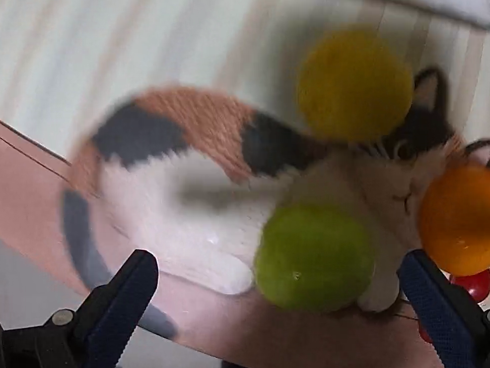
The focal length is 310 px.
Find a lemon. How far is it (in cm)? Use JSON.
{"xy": [355, 87], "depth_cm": 12.4}
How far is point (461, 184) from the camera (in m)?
0.139
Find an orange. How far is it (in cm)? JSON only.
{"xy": [467, 215], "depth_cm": 13.1}
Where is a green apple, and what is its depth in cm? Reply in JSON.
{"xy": [316, 251], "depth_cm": 12.5}
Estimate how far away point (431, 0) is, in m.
0.160
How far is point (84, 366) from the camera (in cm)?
5.0
